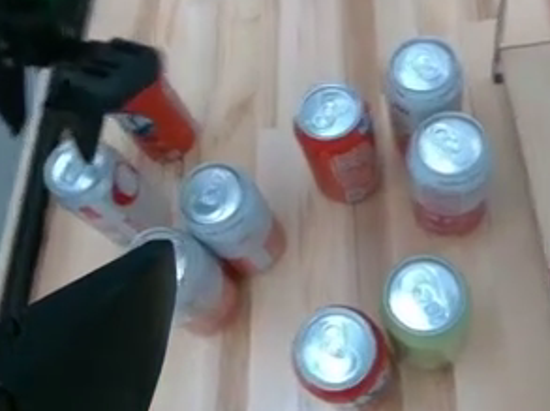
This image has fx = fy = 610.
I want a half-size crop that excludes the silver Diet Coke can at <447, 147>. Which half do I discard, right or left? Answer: right
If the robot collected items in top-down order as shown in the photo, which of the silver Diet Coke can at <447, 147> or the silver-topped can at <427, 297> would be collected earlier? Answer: the silver Diet Coke can
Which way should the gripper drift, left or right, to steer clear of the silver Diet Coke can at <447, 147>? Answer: left
